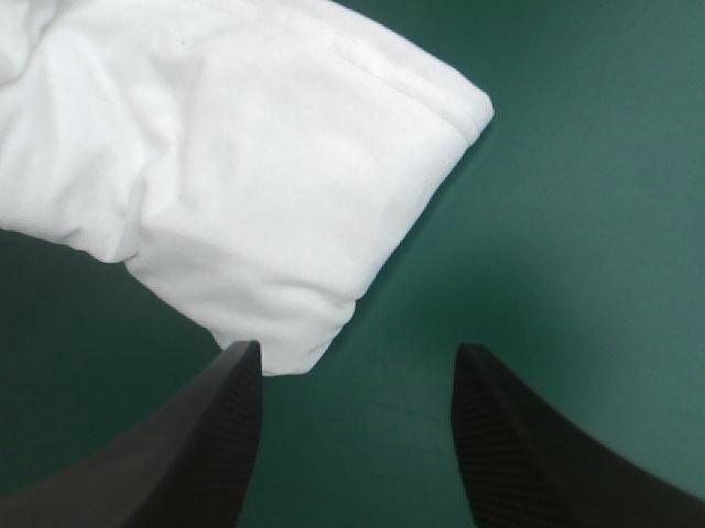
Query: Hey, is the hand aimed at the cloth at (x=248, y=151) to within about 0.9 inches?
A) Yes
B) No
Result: B
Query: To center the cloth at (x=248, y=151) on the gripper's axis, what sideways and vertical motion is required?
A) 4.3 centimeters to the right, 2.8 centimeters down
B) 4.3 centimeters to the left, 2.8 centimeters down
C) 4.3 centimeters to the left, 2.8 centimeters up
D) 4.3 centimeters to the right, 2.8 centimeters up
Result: C
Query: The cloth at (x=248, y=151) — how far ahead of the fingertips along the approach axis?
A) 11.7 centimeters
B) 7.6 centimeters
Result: A
